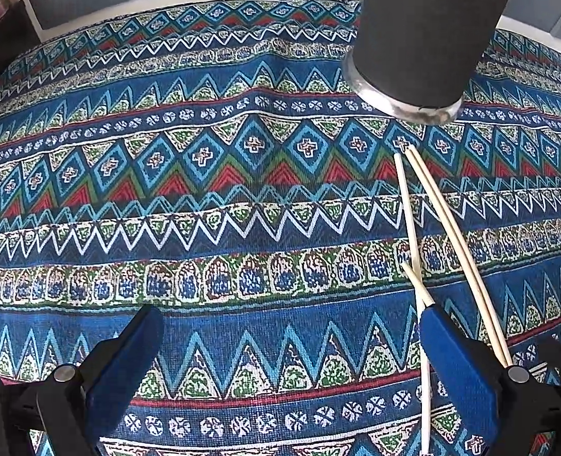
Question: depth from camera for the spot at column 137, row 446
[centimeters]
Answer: Approx. 13.0cm.

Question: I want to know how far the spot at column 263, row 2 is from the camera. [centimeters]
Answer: Approx. 30.7cm.

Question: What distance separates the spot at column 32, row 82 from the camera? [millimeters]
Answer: Approx. 261mm.

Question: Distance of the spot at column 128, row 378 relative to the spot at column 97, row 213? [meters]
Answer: Approx. 0.143m.

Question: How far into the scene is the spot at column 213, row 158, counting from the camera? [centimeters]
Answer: Approx. 20.9cm.

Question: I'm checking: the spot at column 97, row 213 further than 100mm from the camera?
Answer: Yes.

